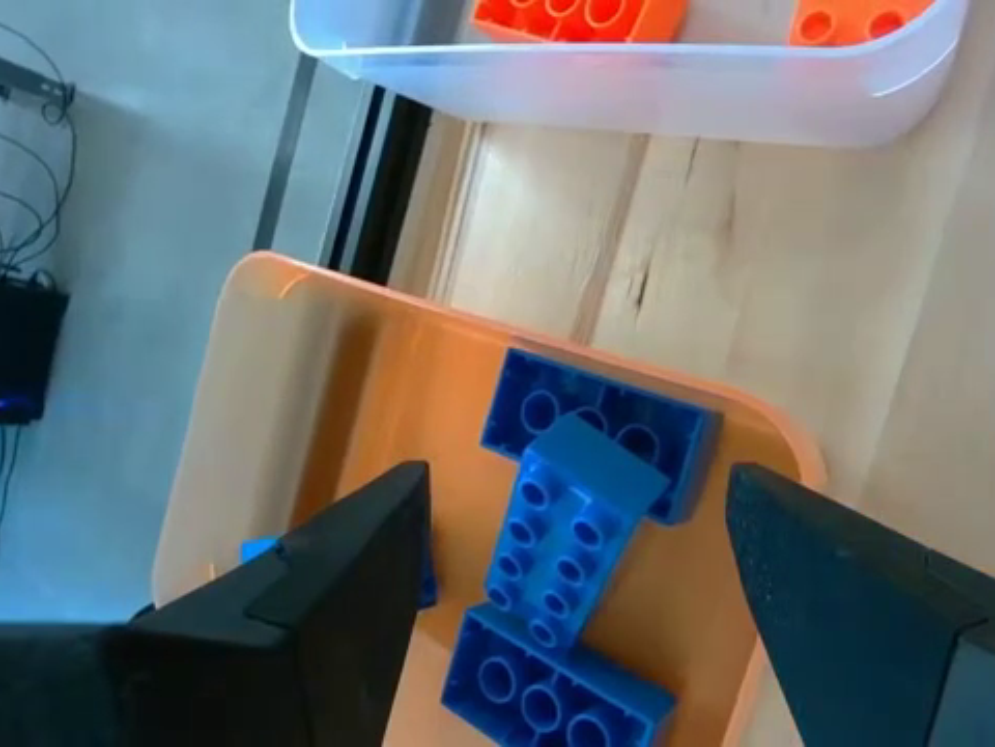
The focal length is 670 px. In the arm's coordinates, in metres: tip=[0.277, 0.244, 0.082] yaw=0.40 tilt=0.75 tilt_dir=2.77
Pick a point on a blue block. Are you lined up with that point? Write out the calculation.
Blue block: pixel (587, 490)
Spot straight below the gripper: (756, 487)
Gap right in the picture ~ -0.025 m
Gap up in the picture ~ 0.000 m
Picture right, in the arm's axes = (cos(yaw), sin(yaw)) = (cos(0.40), sin(0.40)) = (0.921, 0.389)
Picture up, in the arm's axes = (-sin(yaw), cos(yaw)) = (-0.389, 0.921)
Move = gap right * picture right + gap up * picture up = -0.025 * (0.921, 0.389) + 0.000 * (-0.389, 0.921) = (-0.023, -0.010) m
Goal = tip + move = (0.277, 0.244) + (-0.023, -0.010) = (0.254, 0.234) m
Length of the move = sqrt((-0.023)**2 + (-0.010)**2) = 0.025 m
Lined up (within 0.02 m)? 0.025 >= 0.02, so no
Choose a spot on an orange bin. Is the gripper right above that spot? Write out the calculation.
Orange bin: pixel (351, 370)
Spot straight below the gripper: (756, 487)
Gap right in the picture ~ -0.148 m
Gap up in the picture ~ 0.044 m
Picture right, in the arm's axes = (cos(yaw), sin(yaw)) = (cos(0.40), sin(0.40)) = (0.921, 0.389)
Picture up, in the arm's axes = (-sin(yaw), cos(yaw)) = (-0.389, 0.921)
Move = gap right * picture right + gap up * picture up = -0.148 * (0.921, 0.389) + 0.044 * (-0.389, 0.921) = (-0.153, -0.017) m
Goal = tip + move = (0.277, 0.244) + (-0.153, -0.017) = (0.124, 0.227) m
Length of the move = sqrt((-0.153)**2 + (-0.017)**2) = 0.154 m
Lined up (within 0.02 m)? 0.154 >= 0.02, so no
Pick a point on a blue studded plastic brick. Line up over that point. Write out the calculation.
Blue studded plastic brick: pixel (664, 428)
Spot straight below the gripper: (756, 487)
Gap right in the picture ~ -0.017 m
Gap up in the picture ~ 0.016 m
Picture right, in the arm's axes = (cos(yaw), sin(yaw)) = (cos(0.40), sin(0.40)) = (0.921, 0.389)
Picture up, in the arm's axes = (-sin(yaw), cos(yaw)) = (-0.389, 0.921)
Move = gap right * picture right + gap up * picture up = -0.017 * (0.921, 0.389) + 0.016 * (-0.389, 0.921) = (-0.022, 0.008) m
Goal = tip + move = (0.277, 0.244) + (-0.022, 0.008) = (0.255, 0.252) m
Length of the move = sqrt((-0.022)**2 + 0.008**2) = 0.023 m
Lined up before the move (within 0.02 m)? 0.023 >= 0.02, so no
